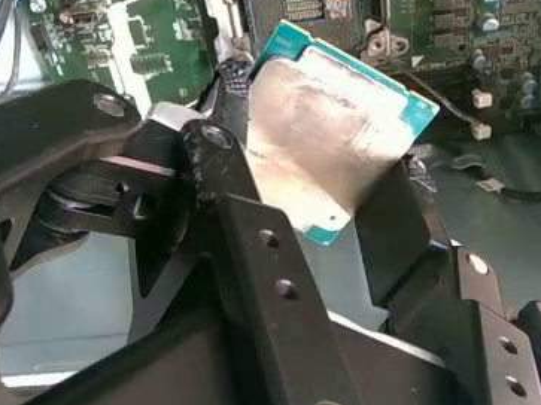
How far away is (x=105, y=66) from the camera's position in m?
0.32

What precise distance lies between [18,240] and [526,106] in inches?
11.50

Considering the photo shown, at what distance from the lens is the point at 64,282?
11.73 inches

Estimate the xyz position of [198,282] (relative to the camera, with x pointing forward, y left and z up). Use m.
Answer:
(0.090, 0.011, -0.012)

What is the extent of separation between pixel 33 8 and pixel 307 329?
0.28m

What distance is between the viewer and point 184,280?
9.4 cm

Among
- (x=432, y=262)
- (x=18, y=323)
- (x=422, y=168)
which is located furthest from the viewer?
(x=18, y=323)

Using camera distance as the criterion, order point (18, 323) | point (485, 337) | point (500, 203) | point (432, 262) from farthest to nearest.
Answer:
point (500, 203)
point (18, 323)
point (432, 262)
point (485, 337)

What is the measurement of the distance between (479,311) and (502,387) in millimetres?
19

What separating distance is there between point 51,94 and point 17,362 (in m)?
0.19

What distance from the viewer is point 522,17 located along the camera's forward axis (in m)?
0.29

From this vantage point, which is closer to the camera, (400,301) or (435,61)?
(400,301)

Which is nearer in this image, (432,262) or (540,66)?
(432,262)

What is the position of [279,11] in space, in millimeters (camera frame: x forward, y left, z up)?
(293, -4, 96)

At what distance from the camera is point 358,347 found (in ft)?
0.28

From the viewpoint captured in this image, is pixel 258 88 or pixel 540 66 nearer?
pixel 258 88

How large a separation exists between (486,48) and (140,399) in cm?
29.2

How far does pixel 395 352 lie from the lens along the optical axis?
0.09 metres

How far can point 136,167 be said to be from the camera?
105 mm

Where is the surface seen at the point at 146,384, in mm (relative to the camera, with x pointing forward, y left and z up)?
(65, 13, -20)

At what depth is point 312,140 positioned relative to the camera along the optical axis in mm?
142

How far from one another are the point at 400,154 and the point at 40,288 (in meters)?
0.22

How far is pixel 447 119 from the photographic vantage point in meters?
0.33
